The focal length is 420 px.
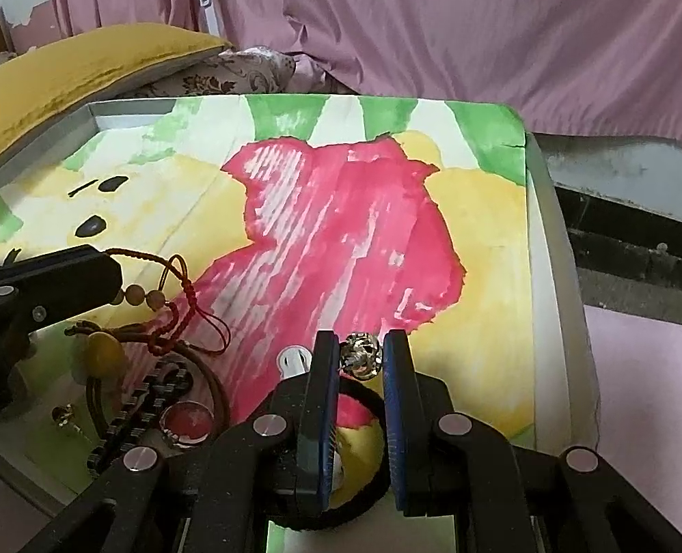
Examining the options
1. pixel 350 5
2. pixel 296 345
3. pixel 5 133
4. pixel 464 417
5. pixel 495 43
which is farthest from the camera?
pixel 350 5

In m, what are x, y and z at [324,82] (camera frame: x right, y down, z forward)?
(-0.048, -0.548, 1.099)

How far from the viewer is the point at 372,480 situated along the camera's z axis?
4.78 inches

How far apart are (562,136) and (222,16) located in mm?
1117

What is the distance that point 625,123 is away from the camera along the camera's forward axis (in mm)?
908

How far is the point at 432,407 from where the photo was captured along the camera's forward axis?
0.090 m

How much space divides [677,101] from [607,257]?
22.57 inches

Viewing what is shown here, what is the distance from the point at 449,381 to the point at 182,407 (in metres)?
0.098

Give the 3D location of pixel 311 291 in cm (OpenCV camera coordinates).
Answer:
(-1.3, 0.6, 18.3)

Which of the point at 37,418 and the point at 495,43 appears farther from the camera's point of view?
the point at 495,43

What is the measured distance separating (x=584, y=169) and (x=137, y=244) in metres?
1.269

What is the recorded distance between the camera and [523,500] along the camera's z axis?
0.191 feet

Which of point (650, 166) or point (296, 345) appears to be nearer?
point (296, 345)

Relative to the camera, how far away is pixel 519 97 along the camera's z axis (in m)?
1.009

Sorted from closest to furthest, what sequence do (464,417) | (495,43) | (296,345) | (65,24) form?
(464,417) < (296,345) < (495,43) < (65,24)

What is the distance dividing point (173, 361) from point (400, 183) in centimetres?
14.8

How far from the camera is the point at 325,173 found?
0.776 feet

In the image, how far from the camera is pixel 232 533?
54 mm

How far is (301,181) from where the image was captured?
236 mm

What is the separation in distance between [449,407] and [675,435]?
121mm

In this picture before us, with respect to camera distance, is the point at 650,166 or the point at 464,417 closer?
the point at 464,417

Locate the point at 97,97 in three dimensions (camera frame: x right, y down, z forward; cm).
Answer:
(-36.5, -25.4, 50.4)

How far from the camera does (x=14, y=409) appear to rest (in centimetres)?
13.5
